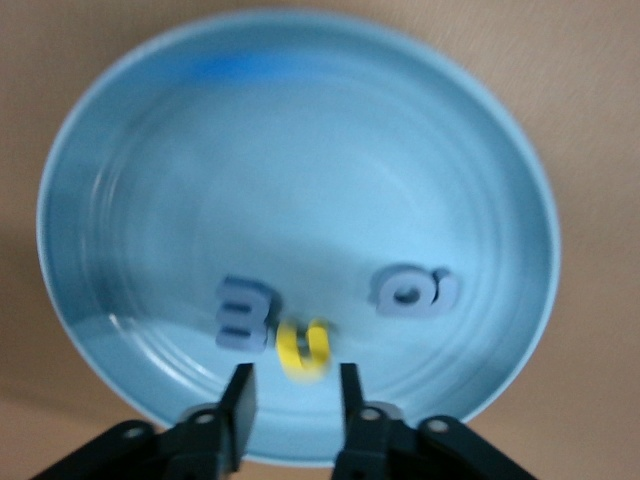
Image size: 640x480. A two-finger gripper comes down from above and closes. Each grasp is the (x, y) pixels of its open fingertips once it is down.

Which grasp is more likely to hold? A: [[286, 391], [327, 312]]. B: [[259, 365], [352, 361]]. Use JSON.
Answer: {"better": "B", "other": "slips"}

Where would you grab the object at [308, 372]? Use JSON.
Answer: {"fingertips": [[259, 358], [353, 346]]}

